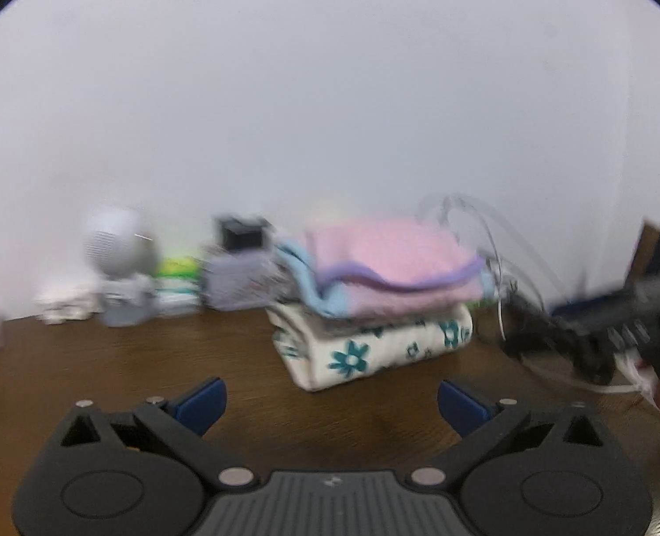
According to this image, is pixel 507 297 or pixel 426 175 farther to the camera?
pixel 426 175

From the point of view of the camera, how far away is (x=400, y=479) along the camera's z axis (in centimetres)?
5.7

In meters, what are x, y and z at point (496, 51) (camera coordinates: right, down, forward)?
(0.290, -0.397, 0.429)

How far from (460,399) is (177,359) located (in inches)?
10.54

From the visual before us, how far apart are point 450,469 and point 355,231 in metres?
0.223

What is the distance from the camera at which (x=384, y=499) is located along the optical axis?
0.049 m

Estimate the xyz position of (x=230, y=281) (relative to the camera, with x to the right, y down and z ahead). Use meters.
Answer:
(-0.116, 0.015, 0.369)

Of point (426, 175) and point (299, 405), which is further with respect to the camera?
point (426, 175)

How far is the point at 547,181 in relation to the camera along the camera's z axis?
58.7 centimetres

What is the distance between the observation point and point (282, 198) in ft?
1.410

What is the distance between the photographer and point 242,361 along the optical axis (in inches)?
11.51

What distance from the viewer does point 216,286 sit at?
370 mm

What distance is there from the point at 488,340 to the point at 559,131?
1.806 ft

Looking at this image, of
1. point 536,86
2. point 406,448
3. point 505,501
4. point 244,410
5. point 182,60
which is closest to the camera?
point 505,501

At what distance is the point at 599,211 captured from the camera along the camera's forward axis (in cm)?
71.7

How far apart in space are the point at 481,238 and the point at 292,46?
0.468 meters

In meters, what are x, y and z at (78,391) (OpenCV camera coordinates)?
(-0.240, 0.109, 0.224)

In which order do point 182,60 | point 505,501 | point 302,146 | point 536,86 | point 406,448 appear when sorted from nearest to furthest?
point 505,501, point 406,448, point 182,60, point 302,146, point 536,86

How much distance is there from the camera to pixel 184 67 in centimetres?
31.4

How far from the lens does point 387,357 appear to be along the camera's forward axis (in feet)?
0.861

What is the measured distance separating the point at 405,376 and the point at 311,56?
1.300ft

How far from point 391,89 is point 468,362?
37.5 cm

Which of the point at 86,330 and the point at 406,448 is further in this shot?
the point at 86,330
